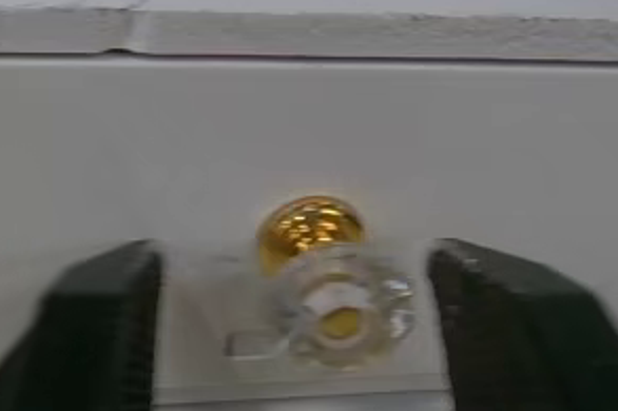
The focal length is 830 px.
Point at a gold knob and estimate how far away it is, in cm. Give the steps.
Pixel: (309, 224)
Opposite edges: (258, 247), (355, 211)
Size in the image = √((355 − 258)² + (247 − 211)²) = 103 px
Real size ≈ 1.2 cm
Depth = focal length × real size / size in the image = 830 × 1.2 / 103 = 9.7 cm
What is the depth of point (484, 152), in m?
0.099
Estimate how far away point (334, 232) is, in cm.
9.9
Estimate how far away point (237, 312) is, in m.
0.105
